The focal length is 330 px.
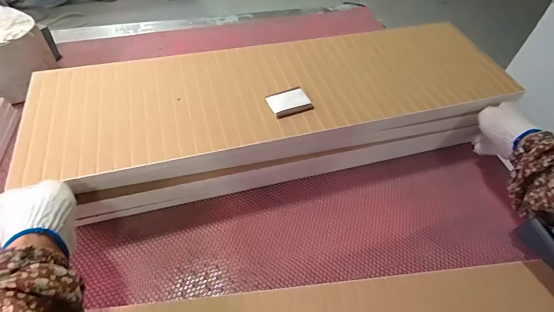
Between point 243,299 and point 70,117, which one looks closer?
point 243,299

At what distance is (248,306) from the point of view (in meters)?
0.40

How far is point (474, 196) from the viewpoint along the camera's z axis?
54.7 centimetres

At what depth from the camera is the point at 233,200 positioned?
1.759ft

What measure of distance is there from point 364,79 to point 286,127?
175mm

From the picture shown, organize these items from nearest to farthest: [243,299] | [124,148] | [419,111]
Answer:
[243,299]
[124,148]
[419,111]

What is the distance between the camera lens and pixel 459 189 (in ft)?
1.82

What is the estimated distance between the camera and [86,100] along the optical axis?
49.2 cm

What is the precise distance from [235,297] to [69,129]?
31.5 centimetres

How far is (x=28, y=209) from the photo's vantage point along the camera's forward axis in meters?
0.33

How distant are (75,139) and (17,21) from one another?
323mm

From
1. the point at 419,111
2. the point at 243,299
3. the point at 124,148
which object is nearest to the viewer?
the point at 243,299

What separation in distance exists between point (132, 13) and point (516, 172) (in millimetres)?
2184

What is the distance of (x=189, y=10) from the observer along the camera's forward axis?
6.604ft

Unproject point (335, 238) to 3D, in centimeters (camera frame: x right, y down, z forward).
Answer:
(8.9, 12.5, 50.6)

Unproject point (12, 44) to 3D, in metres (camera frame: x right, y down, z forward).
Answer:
(-0.446, -0.189, 0.576)

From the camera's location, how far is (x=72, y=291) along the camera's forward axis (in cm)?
29.7

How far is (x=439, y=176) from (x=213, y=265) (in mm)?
401

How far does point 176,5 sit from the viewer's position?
204.8 centimetres

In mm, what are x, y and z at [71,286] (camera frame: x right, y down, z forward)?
(-178, 113, 297)

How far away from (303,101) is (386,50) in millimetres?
212

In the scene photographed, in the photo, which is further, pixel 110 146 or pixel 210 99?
pixel 210 99

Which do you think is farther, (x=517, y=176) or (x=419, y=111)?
(x=419, y=111)
